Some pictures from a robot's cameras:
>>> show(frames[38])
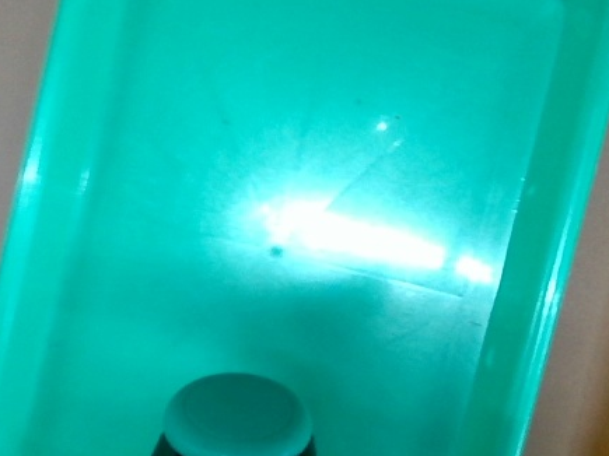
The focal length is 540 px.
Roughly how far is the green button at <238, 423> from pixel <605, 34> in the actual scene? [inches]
8.7
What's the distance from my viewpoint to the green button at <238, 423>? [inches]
5.3
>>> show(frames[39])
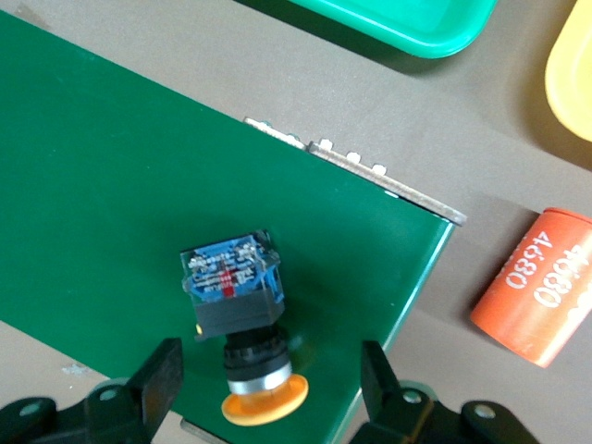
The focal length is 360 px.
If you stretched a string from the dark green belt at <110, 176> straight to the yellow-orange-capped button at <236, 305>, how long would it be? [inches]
3.6
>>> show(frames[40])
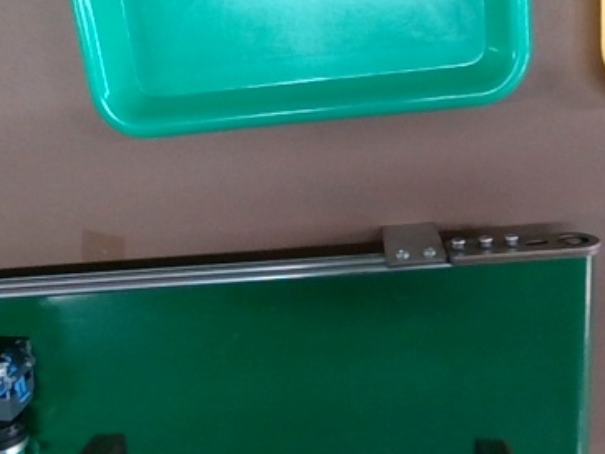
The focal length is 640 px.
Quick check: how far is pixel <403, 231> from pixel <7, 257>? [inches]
10.6
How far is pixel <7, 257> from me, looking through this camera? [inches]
17.8
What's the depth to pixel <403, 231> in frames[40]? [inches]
15.5
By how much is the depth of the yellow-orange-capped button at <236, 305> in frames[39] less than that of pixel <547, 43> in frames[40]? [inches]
8.3
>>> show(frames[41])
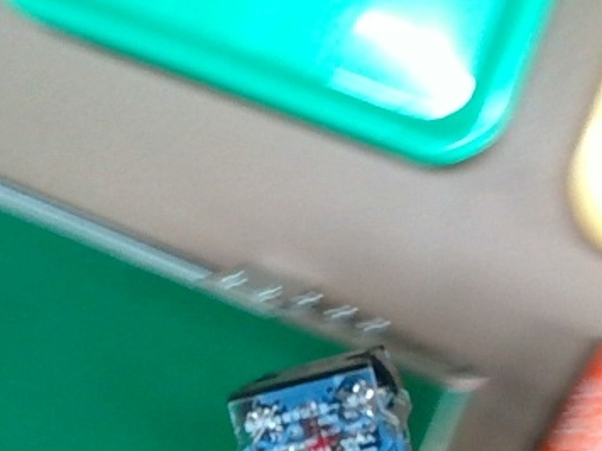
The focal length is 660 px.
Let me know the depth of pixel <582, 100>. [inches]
11.4
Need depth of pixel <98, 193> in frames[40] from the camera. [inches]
16.8
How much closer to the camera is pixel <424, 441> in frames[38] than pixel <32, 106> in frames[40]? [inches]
6.4
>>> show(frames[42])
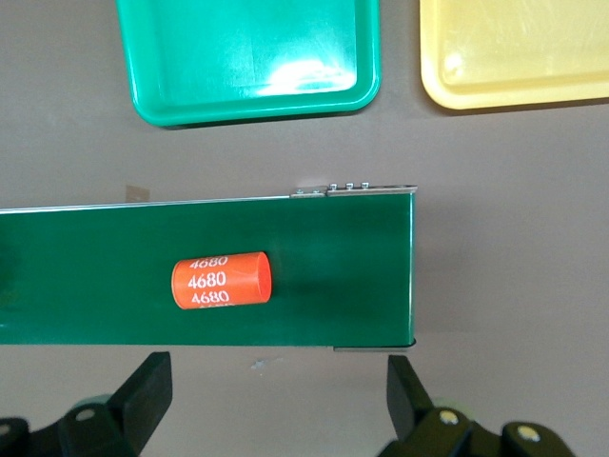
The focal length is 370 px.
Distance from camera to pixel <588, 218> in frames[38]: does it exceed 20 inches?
No.
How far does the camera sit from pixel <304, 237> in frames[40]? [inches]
16.5
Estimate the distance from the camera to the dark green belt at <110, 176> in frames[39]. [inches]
6.9
